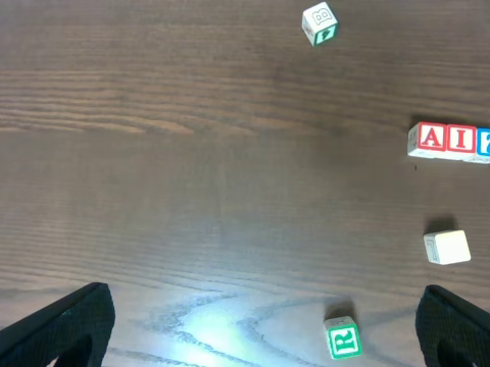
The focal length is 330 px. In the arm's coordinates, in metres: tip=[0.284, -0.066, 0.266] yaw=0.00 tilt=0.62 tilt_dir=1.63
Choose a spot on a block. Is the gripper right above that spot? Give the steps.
Block: at (431, 138)
Spot straight below the gripper: (271, 255)
Offset right in the image ≈ 0.166 m
Offset up in the image ≈ 0.123 m
Image right, in the arm's axes = (cos(yaw), sin(yaw)) = (cos(0.00), sin(0.00)) = (1.000, 0.000)
Image up, in the arm's axes = (-sin(yaw), cos(yaw)) = (0.000, 1.000)
Move = offset right · image right + offset up · image up = 0.166 · (1.000, 0.000) + 0.123 · (0.000, 1.000) = (0.166, 0.123) m
Goal = tip + move = (0.284, -0.066) + (0.166, 0.123) = (0.450, 0.057) m
Length of the move = √(0.166² + 0.123²) = 0.207 m
Lined up (within 0.02 m)? 0.207 ≥ 0.02, so no
